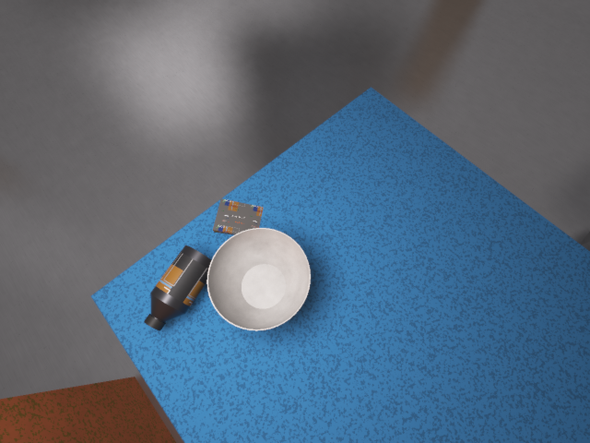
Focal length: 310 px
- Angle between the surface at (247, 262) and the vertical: 37°
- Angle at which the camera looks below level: 67°
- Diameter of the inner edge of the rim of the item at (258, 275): 6.1 inches
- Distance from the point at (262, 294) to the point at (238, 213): 6.5 inches
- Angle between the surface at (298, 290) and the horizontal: 61°
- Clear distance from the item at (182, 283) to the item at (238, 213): 2.1 inches
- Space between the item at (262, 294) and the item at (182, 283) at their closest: 0.7 inches
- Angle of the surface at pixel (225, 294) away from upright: 29°
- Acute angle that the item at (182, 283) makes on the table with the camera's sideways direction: 61°
